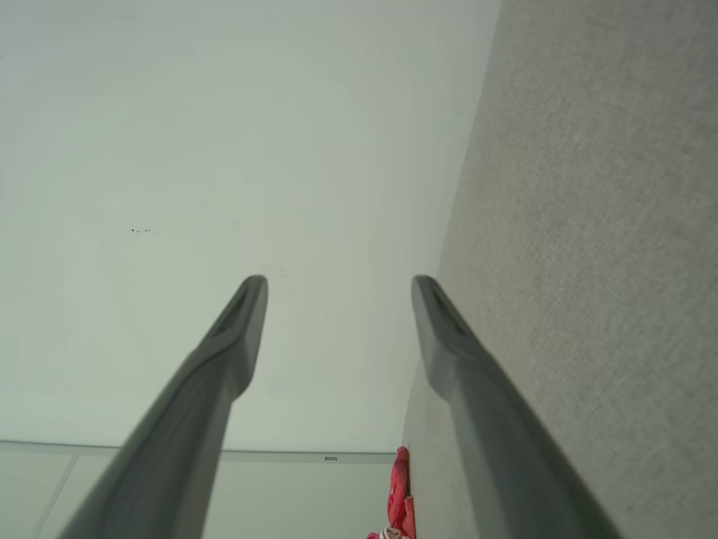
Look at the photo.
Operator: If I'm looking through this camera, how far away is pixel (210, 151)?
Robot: The camera depth at pixel (210, 151) is 56.7 centimetres.
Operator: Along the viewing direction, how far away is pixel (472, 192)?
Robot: Pixel (472, 192) has a depth from the camera of 35.9 centimetres.
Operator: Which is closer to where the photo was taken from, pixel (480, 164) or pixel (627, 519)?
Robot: In the comparison between pixel (480, 164) and pixel (627, 519), the closer to the camera is pixel (627, 519).
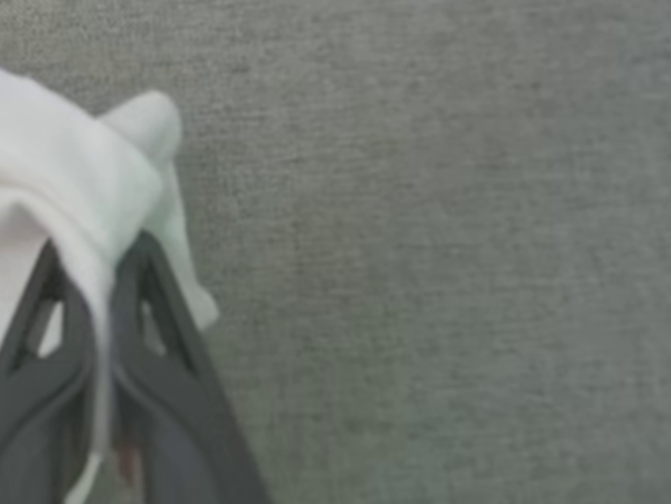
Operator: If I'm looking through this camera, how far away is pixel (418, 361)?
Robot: The camera depth at pixel (418, 361) is 15.5 centimetres.
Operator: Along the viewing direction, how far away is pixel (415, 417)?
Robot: Pixel (415, 417) has a depth from the camera of 15.3 centimetres.
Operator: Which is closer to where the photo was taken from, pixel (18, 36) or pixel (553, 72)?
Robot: In the comparison between pixel (18, 36) and pixel (553, 72), the closer to the camera is pixel (18, 36).
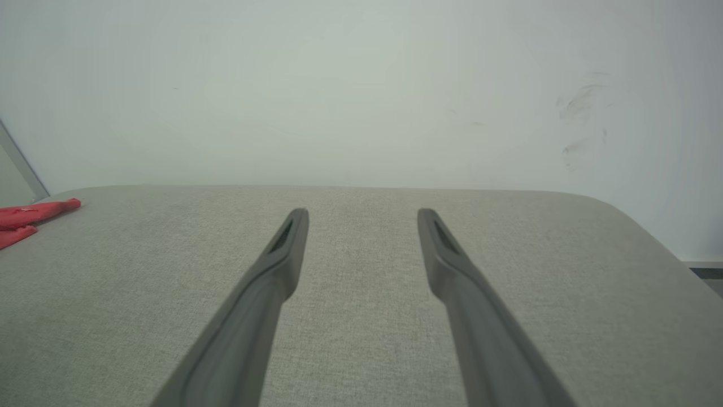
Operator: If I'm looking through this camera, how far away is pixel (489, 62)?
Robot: The camera depth at pixel (489, 62) is 50.6 centimetres.
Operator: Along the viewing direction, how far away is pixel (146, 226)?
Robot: Pixel (146, 226) has a depth from the camera of 39.9 centimetres.
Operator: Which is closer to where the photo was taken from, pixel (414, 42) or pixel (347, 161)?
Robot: In the comparison between pixel (414, 42) and pixel (347, 161), the closer to the camera is pixel (414, 42).
